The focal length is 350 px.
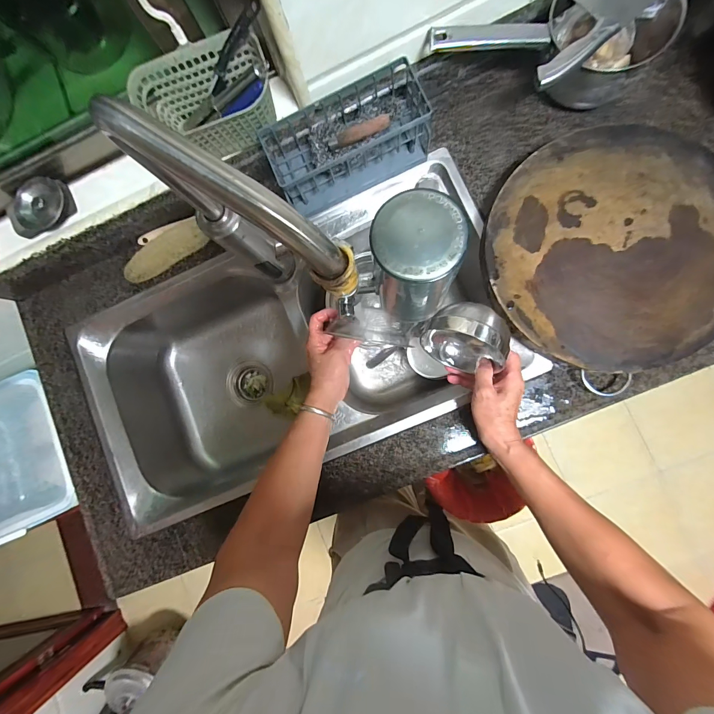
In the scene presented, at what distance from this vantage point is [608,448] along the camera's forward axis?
1216 mm

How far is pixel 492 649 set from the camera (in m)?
0.251

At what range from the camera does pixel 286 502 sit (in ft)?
1.386

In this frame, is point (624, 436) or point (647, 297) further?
point (624, 436)

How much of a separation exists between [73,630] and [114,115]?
5.761ft

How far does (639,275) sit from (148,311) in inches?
31.34

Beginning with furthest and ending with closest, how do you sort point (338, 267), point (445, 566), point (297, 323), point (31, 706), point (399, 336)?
point (31, 706) → point (297, 323) → point (399, 336) → point (445, 566) → point (338, 267)

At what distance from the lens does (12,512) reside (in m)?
0.707

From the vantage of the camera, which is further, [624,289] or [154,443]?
[154,443]

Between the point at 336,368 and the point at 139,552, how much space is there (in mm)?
467

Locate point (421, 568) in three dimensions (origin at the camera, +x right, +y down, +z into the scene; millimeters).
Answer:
(73, 240, 393)

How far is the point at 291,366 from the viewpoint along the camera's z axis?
77.8cm

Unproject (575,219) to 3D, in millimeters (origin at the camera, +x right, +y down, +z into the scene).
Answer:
(309, -195, 489)

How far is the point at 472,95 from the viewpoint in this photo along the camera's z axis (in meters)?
0.557

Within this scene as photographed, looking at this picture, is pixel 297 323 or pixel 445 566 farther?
pixel 297 323

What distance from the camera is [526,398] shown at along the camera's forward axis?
1.710 feet

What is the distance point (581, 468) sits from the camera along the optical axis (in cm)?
123.9

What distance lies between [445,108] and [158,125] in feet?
1.716

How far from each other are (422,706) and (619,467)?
4.337 ft

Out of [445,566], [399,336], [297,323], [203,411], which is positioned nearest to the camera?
[445,566]

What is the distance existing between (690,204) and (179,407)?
0.943 m

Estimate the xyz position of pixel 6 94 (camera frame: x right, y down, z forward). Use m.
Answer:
(-0.591, -0.443, 0.583)

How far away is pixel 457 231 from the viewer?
0.669 feet
